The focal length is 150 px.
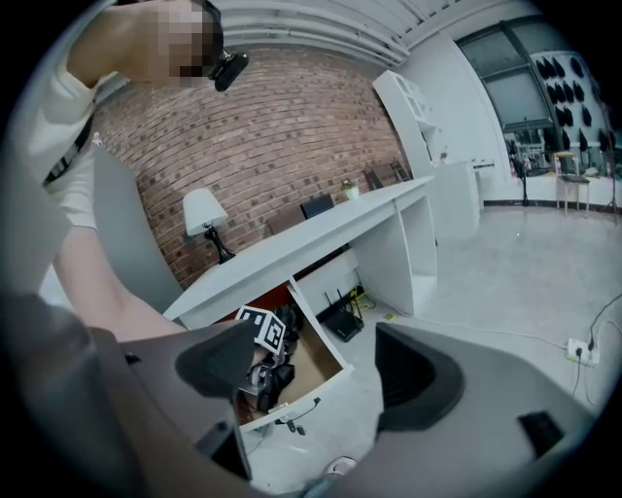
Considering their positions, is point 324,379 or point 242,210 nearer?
point 324,379

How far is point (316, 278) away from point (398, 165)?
4.505 feet

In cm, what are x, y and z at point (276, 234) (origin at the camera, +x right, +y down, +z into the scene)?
(-20.0, -7.3, 76.2)

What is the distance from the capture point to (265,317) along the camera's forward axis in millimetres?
238

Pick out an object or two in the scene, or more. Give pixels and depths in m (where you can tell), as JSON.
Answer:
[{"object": "umbrella", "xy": [267, 383]}, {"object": "drawer", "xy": [314, 363], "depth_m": 0.346}, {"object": "router", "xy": [340, 316], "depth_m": 0.973}]

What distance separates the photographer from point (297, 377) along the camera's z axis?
31.6 cm

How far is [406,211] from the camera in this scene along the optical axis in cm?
82.7

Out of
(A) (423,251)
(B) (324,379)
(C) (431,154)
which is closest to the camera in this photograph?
(B) (324,379)

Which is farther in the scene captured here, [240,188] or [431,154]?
[431,154]

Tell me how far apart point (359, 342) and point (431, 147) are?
243.8cm

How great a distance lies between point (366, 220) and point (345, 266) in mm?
591

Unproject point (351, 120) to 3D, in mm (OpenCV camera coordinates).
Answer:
(330, -1142, 1035)

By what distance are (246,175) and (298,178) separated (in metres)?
0.33

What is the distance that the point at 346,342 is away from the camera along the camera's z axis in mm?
815

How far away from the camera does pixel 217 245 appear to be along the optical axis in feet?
2.09

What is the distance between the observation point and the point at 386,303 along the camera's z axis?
0.96 m

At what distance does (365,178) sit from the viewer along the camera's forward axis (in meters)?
1.15

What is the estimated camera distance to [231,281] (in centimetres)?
29.9
